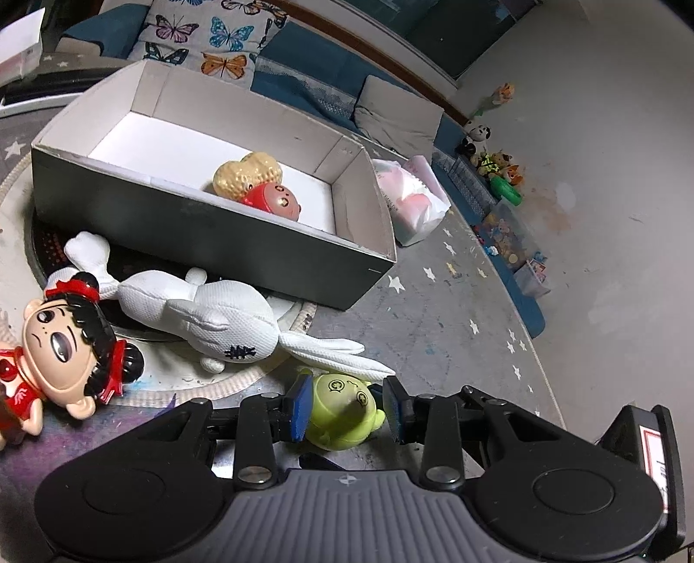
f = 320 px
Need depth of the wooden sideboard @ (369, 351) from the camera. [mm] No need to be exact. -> Can't see any wooden sideboard.
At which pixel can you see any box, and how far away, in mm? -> (208, 231), 190 millimeters
